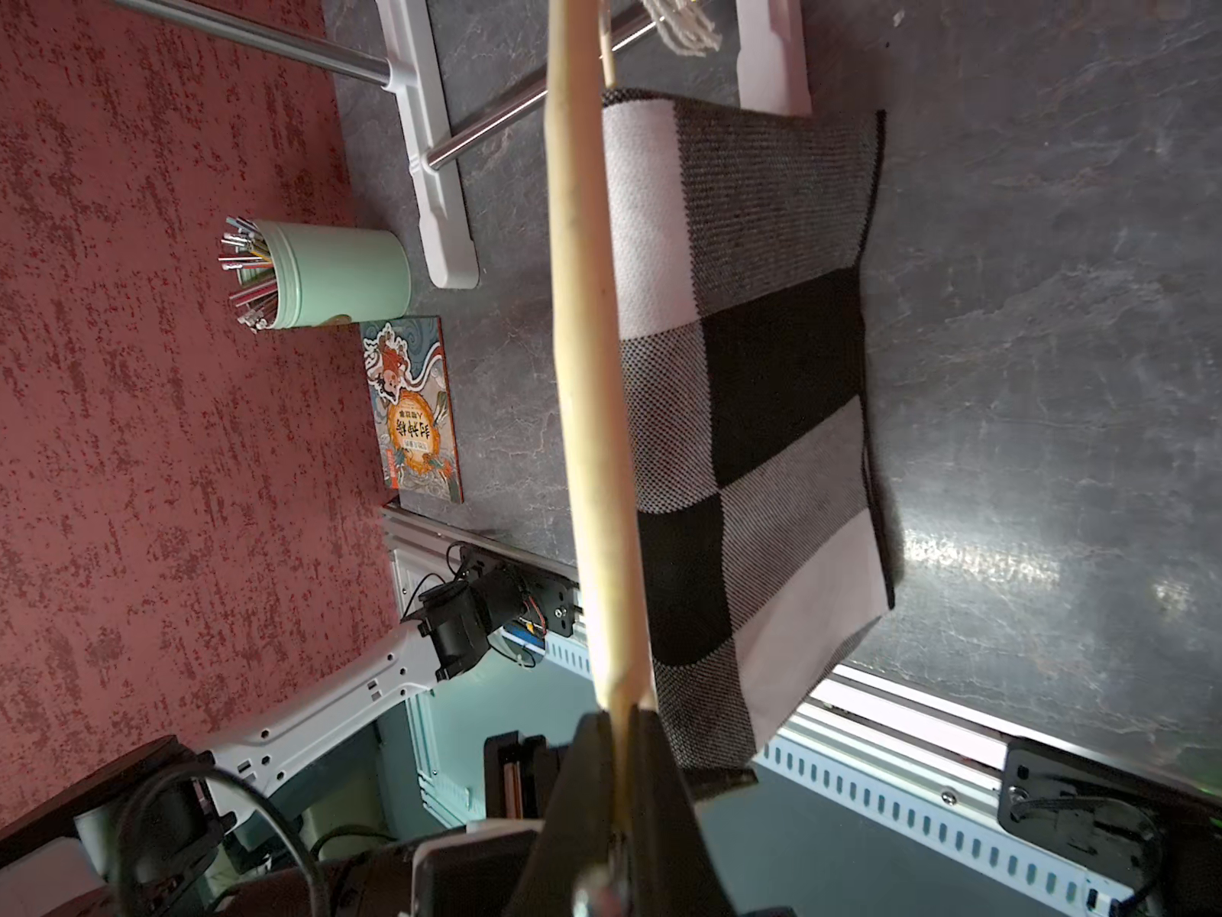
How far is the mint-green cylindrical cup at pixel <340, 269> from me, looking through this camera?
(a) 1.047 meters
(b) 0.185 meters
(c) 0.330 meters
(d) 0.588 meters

d

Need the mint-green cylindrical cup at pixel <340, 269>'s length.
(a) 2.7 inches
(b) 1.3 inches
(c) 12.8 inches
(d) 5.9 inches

d

